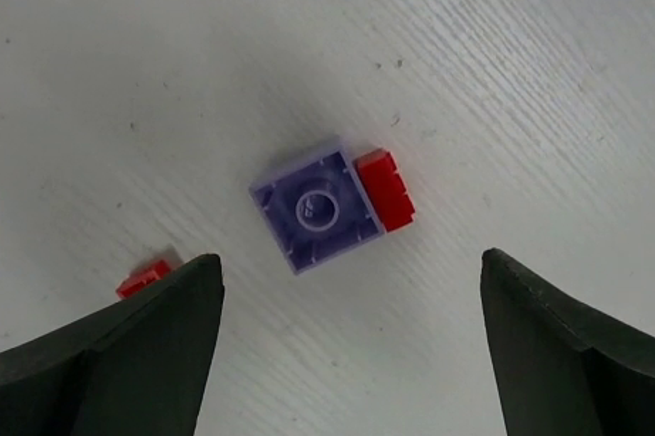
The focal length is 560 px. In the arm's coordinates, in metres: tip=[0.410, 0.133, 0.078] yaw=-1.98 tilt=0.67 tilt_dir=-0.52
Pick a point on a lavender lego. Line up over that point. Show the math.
Lavender lego: pixel (313, 202)
Where the gripper would land: (346, 235)
Gap right in the image: about -0.011 m
Gap up in the image: about 0.010 m
Image right, in the arm's axes = (cos(yaw), sin(yaw)) = (cos(-1.98), sin(-1.98)) = (-0.398, -0.917)
Image up, in the arm's axes = (-sin(yaw), cos(yaw)) = (0.917, -0.398)
Move = gap right * image right + gap up * image up = -0.011 * (-0.398, -0.917) + 0.010 * (0.917, -0.398) = (0.014, 0.006) m
New position = tip + move = (0.410, 0.133) + (0.014, 0.006) = (0.424, 0.139) m
Length of the move = sqrt(0.014^2 + 0.006^2) = 0.015 m
Lined up before the move (within 0.02 m)? 0.015 < 0.02, so yes
